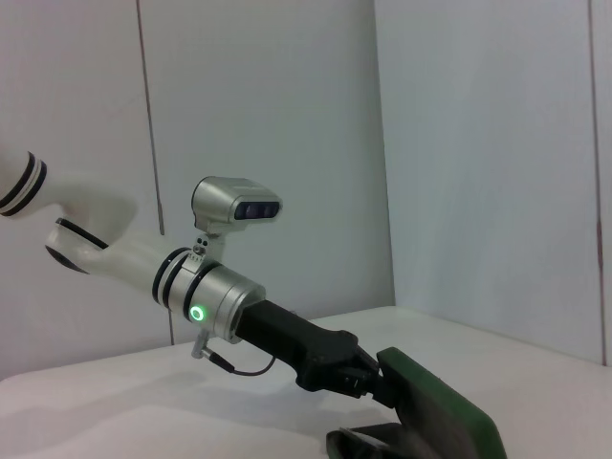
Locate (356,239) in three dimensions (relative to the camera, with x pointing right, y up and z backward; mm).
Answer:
(75, -14, -993)

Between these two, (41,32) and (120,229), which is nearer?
(120,229)

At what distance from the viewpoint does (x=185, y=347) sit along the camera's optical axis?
83.8cm

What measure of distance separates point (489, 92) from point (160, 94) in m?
0.452

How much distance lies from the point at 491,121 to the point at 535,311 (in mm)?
244

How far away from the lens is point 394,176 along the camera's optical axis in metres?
0.969

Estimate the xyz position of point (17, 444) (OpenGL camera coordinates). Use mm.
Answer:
(-279, -202, -553)

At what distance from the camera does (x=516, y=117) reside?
0.704 meters

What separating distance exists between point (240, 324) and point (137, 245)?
0.391 ft

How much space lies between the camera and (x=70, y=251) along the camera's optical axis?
52.5cm

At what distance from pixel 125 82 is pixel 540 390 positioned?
0.652 meters

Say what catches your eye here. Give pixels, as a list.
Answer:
- small glowing green ring light [197,314]

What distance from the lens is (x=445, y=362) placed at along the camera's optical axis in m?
0.692

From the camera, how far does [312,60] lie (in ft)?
3.042

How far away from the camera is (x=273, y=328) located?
483mm

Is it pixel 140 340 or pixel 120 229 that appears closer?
pixel 120 229

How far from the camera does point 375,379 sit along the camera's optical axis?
46.9cm

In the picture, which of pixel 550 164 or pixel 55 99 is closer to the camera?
pixel 550 164
